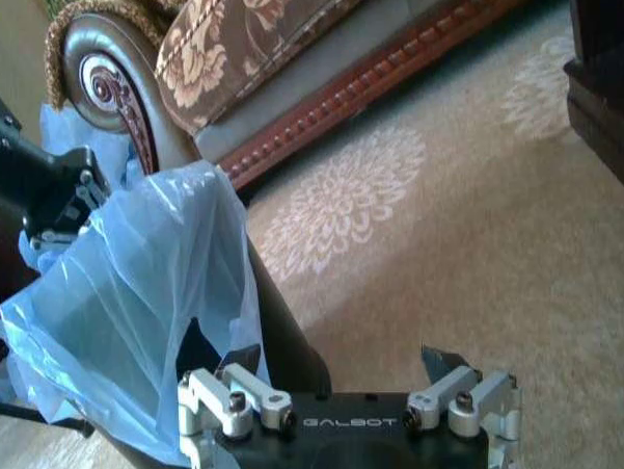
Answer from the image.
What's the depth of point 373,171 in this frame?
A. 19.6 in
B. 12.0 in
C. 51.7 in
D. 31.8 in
D
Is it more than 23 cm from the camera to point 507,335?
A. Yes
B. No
A
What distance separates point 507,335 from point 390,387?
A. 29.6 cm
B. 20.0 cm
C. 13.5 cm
C
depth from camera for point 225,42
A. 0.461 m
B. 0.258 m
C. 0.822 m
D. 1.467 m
C
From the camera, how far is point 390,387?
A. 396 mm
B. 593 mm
A
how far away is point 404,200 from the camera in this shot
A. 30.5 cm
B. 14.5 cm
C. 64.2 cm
C
